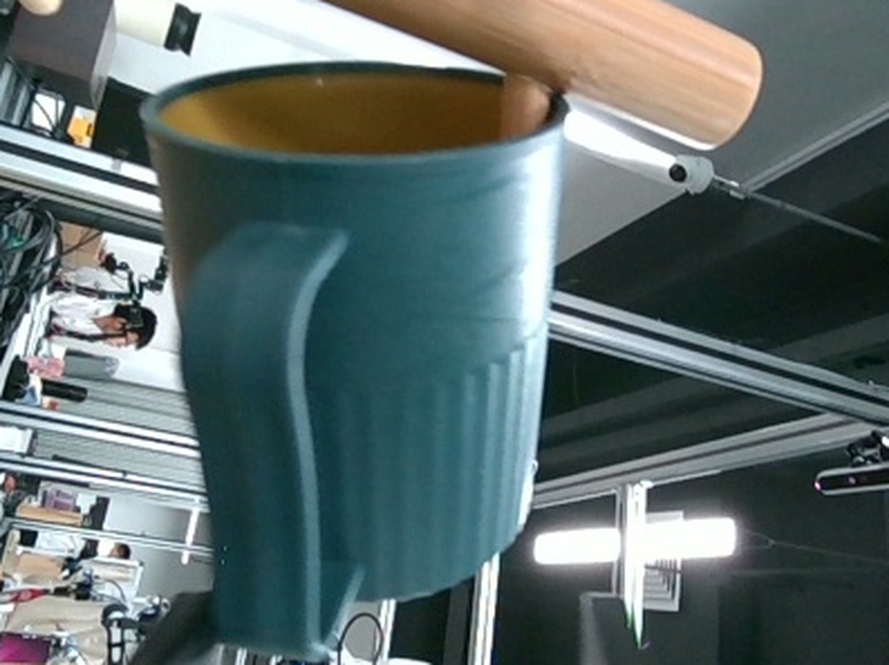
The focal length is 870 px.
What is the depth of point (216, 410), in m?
0.127
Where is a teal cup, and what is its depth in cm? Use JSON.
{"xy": [359, 233], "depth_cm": 13.8}
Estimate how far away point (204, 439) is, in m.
0.129
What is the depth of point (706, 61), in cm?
16.9
